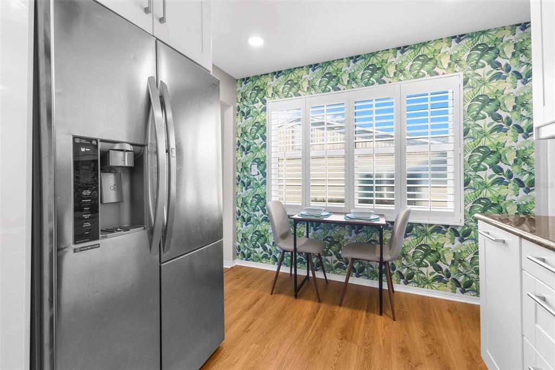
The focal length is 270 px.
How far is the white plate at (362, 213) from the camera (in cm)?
264.8
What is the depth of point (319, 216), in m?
2.855
